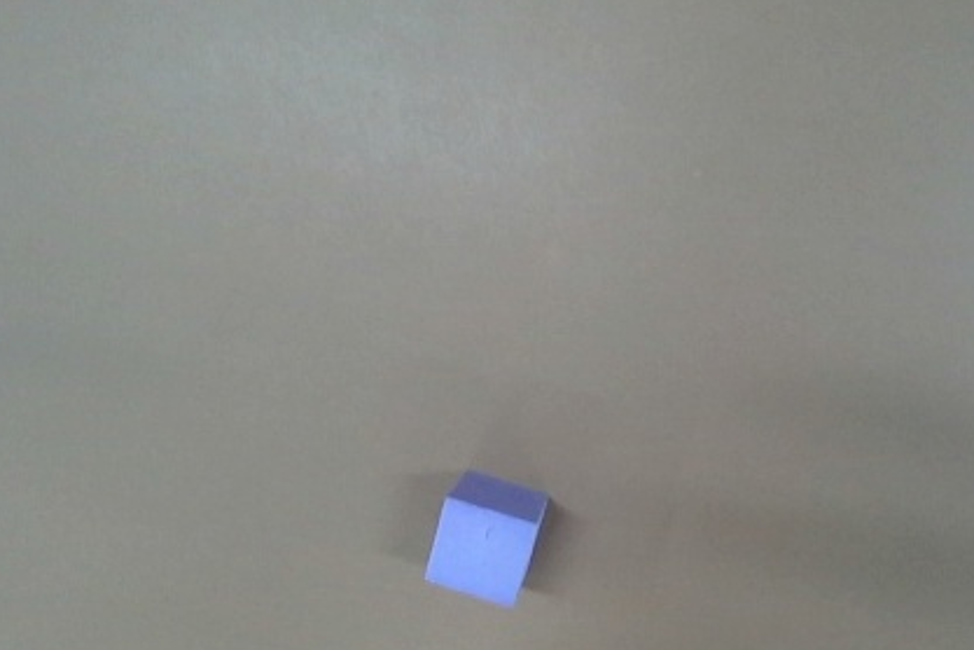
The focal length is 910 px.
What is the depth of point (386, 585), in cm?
64.9
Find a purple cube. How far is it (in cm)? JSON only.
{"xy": [489, 538], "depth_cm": 57.2}
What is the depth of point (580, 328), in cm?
60.2
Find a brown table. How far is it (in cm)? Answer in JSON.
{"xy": [524, 99], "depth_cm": 57.9}
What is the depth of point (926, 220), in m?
0.569
